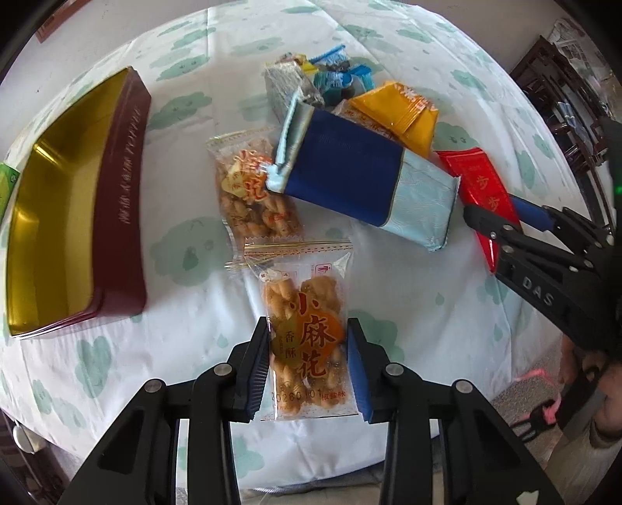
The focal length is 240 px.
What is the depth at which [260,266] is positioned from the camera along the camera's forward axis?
0.388 feet

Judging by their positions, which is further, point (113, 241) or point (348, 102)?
point (348, 102)

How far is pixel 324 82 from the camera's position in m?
0.151

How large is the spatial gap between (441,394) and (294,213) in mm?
113

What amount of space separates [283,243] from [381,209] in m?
0.056

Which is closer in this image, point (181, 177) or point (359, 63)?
point (181, 177)

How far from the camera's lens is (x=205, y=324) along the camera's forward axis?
5.27 inches

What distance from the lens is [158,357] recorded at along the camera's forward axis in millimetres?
128

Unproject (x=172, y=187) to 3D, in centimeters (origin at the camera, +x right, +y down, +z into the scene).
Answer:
(-10.1, -5.6, 14.9)

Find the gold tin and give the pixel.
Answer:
[58, 217]

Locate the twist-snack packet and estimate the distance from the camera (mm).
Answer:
[305,334], 103 mm

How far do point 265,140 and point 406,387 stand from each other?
6.27 inches

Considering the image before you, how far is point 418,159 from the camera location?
128 millimetres

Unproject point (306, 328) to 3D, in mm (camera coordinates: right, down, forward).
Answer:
(-2, 28, 103)

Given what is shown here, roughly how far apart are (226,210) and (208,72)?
184 mm

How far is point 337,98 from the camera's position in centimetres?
15.3

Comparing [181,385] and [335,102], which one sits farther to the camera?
[335,102]

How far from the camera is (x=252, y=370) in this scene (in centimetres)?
7.6

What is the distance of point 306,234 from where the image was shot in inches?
5.79
